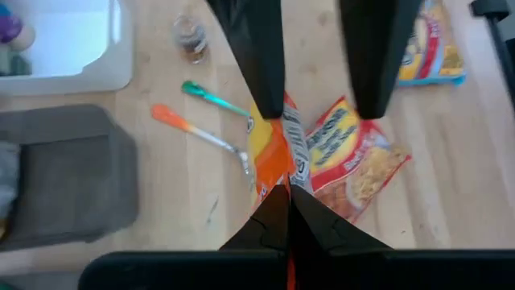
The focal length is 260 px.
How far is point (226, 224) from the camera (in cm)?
32.2
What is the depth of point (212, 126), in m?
0.349
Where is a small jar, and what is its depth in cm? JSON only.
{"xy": [188, 29], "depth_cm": 31.6}
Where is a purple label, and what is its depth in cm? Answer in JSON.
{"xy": [13, 23], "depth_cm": 32.9}
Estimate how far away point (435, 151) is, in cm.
35.3
